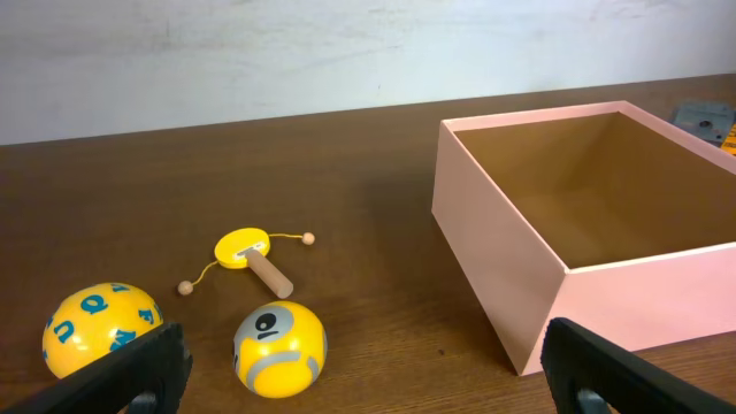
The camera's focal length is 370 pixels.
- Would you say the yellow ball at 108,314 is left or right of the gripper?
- left
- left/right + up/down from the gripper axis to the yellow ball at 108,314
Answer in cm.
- 15.7 cm left, 8.4 cm down
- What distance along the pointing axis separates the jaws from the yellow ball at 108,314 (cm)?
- 10.1 cm
